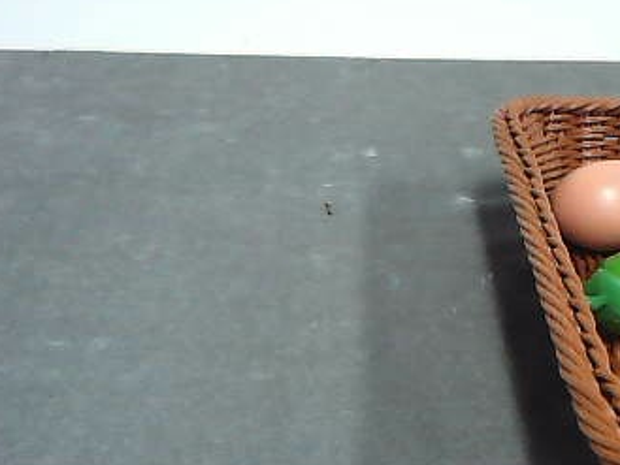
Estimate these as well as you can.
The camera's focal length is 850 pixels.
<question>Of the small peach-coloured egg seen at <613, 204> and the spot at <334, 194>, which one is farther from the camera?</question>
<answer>spot at <334, 194></answer>
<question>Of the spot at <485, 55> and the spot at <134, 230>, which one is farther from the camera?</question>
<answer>spot at <485, 55></answer>
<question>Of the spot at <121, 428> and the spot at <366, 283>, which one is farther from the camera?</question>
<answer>spot at <366, 283></answer>
